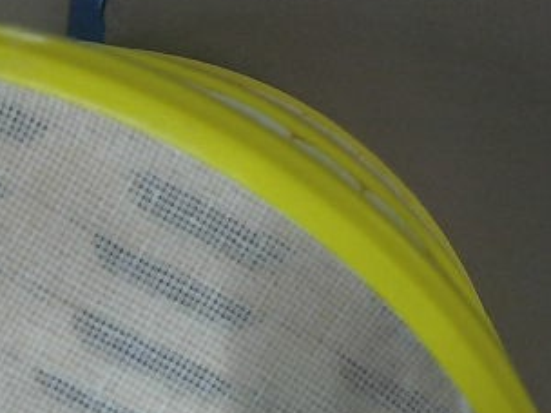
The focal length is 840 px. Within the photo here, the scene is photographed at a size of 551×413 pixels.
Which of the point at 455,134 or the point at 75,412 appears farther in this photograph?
the point at 455,134

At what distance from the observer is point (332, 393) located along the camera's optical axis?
15.5 cm

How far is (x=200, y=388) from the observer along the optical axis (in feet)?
0.523

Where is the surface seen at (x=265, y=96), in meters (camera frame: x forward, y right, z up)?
(0.222, -0.002, 0.029)

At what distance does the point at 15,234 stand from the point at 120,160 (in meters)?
0.024

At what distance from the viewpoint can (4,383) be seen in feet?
0.540

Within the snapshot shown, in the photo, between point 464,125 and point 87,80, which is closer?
point 87,80

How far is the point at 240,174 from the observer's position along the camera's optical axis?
0.415 feet

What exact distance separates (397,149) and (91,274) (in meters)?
0.104

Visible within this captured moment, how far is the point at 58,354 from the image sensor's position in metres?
0.162

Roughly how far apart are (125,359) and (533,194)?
0.126 meters

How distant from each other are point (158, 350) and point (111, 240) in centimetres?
2.2

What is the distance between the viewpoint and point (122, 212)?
15.5cm

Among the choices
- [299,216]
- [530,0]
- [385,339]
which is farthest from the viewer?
[530,0]

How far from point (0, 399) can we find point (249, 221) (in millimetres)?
58

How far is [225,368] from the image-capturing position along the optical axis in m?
0.158

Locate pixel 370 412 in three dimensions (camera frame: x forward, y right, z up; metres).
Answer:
(0.154, 0.017, -0.038)

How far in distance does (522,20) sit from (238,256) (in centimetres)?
11.9

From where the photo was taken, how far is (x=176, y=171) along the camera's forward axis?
152 mm

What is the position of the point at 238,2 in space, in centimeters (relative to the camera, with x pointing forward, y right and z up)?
(23.4, -1.0, 5.6)

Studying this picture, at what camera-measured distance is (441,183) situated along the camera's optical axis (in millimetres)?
233

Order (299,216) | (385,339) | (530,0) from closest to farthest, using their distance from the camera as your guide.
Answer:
(299,216) → (385,339) → (530,0)
